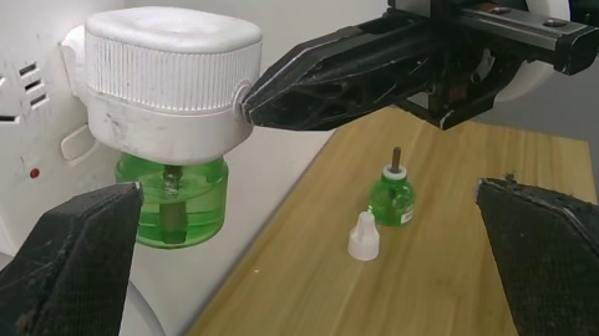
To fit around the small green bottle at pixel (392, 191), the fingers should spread 35mm.
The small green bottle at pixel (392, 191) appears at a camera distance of 448mm.
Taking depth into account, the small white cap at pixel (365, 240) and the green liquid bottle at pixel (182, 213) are 281mm apart.
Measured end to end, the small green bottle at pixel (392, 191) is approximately 60mm.
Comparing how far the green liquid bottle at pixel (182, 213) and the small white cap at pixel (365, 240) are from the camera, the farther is the small white cap.
